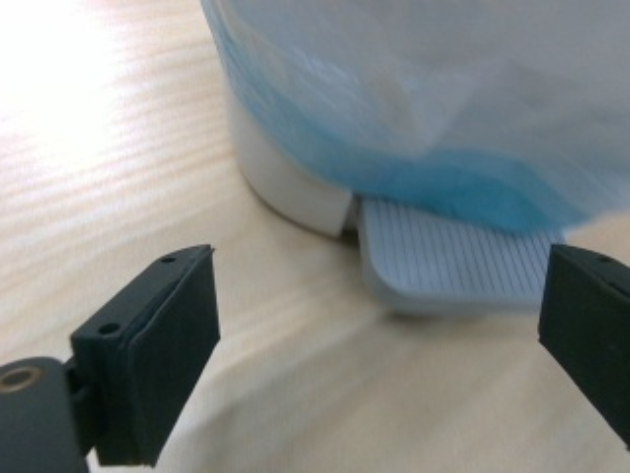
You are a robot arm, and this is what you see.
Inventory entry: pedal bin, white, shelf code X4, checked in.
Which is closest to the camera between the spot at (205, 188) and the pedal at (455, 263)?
pedal at (455, 263)

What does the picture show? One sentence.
A close-up of a white bin with a ridged grey pedal and a bluish plastic liner hanging over it, on a light wood-grain surface between two dark gripper fingers.

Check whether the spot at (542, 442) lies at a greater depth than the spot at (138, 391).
Yes.

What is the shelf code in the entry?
The shelf code is X4.

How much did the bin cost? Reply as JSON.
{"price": null, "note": "can't tell from the photo"}

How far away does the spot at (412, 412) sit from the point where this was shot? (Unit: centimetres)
13.0

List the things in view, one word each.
bin, pedal, bag, surface, gripper

